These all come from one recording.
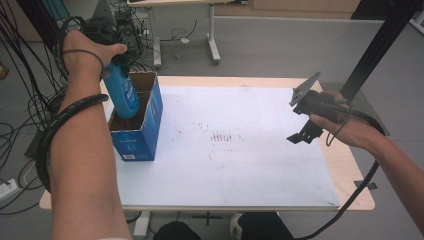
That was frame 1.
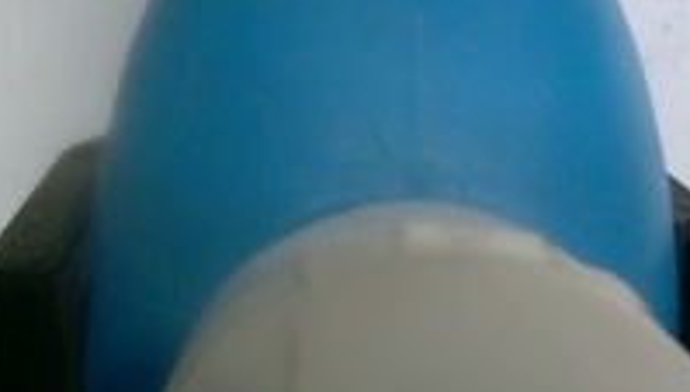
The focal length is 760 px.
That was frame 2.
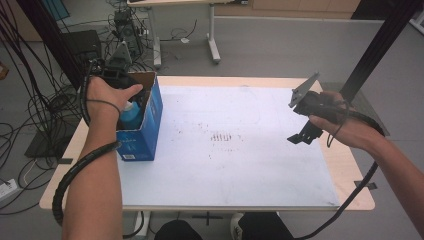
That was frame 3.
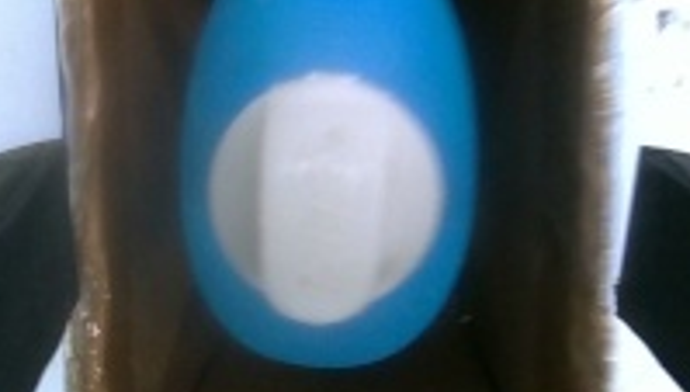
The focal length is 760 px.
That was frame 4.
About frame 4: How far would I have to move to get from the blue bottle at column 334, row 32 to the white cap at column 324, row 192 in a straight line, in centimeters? About 2.8 cm.
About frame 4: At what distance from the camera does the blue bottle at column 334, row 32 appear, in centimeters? About 11.4 cm.
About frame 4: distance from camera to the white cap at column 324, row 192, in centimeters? About 10.1 cm.
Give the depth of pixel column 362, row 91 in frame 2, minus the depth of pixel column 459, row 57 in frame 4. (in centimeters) -5.7 cm.
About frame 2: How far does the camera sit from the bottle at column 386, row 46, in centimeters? About 7.9 cm.
